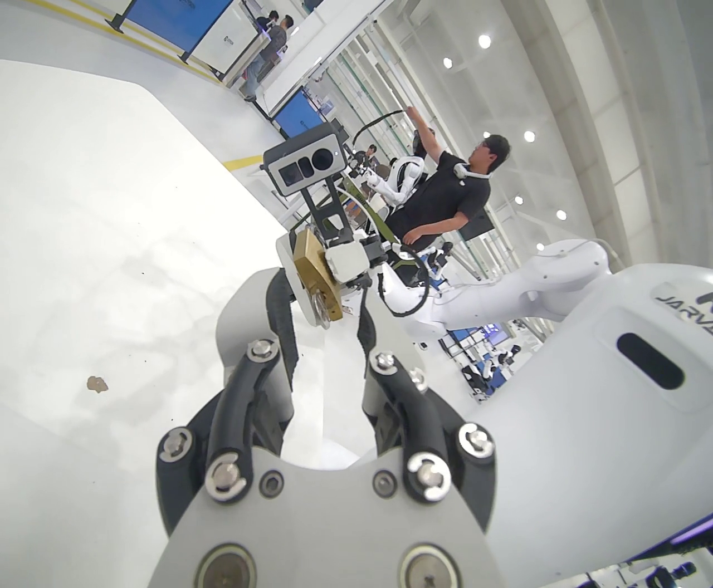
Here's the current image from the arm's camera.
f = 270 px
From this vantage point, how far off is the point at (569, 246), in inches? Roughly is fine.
17

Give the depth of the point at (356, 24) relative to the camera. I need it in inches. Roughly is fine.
154

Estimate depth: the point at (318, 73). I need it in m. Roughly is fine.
4.54

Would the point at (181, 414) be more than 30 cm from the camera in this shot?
No

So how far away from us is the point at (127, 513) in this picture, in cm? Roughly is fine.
15

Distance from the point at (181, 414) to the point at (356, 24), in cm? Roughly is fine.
573

